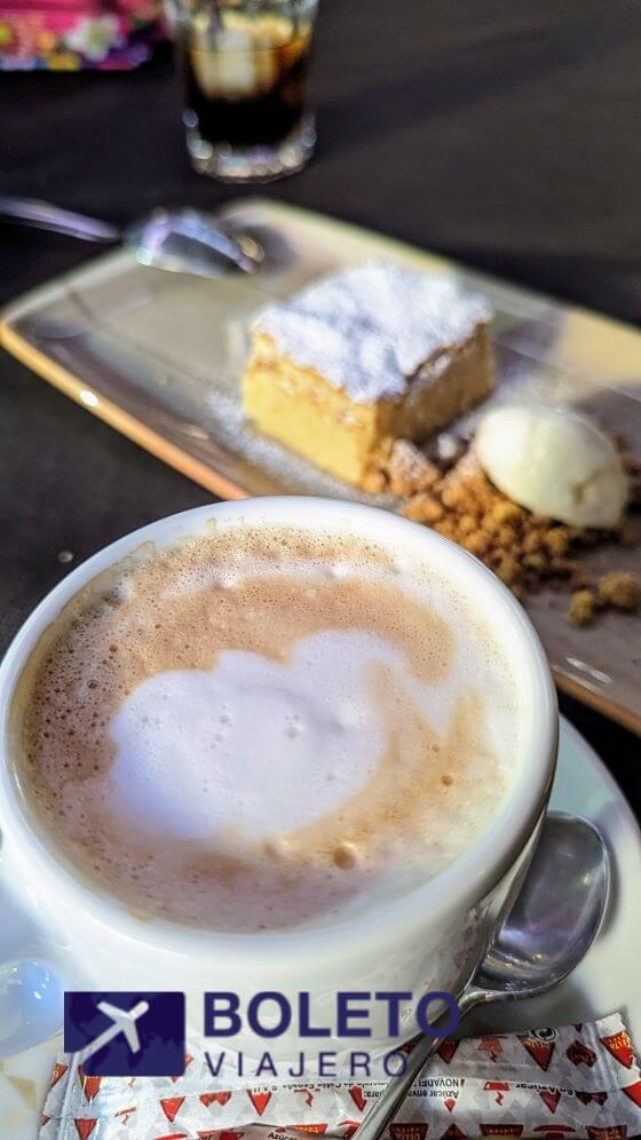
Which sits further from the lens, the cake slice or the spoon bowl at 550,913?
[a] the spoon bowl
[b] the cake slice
[b] the cake slice
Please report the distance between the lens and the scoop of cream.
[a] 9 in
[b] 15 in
[b] 15 in
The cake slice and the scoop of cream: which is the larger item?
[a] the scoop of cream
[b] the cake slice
[b] the cake slice
